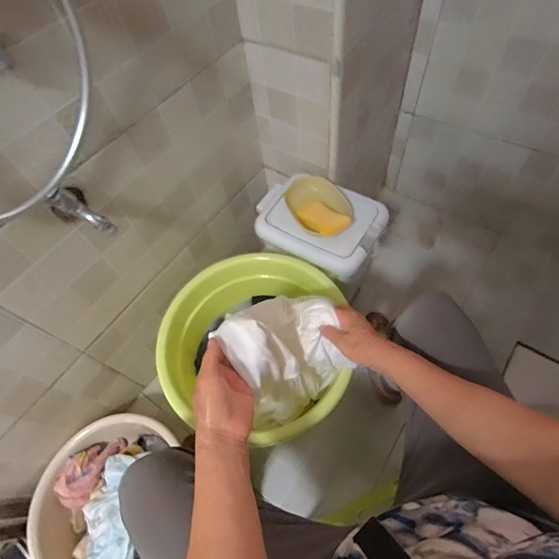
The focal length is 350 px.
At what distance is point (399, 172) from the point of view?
1111mm

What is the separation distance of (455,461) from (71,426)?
29.76 inches

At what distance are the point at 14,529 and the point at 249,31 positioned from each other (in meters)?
1.092

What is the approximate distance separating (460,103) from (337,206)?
493mm

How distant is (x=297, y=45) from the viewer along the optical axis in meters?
0.587

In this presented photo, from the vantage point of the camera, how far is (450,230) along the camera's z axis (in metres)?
1.118

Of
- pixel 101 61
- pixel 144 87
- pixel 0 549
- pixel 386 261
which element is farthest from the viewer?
pixel 386 261

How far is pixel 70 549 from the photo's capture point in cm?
69.9

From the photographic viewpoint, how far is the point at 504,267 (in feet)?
3.180

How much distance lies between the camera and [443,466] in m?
0.436

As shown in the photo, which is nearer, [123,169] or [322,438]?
[123,169]

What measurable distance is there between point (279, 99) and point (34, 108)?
0.436 meters

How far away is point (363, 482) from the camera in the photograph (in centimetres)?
77.3

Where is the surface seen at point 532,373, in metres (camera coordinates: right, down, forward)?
(0.629, 0.235, 0.862)

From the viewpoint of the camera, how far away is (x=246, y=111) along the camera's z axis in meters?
0.753

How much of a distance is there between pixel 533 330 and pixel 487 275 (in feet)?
0.591

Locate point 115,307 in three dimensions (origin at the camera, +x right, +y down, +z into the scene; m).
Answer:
(-0.329, 0.055, 0.697)

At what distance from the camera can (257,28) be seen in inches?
23.88

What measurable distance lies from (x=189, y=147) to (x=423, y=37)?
0.606 metres

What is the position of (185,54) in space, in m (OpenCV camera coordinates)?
(-0.153, -0.365, 0.562)

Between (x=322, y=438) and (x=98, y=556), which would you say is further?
(x=322, y=438)

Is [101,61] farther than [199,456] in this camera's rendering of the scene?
Yes

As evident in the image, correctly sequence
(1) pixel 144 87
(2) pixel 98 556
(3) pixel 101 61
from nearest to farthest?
1. (3) pixel 101 61
2. (1) pixel 144 87
3. (2) pixel 98 556
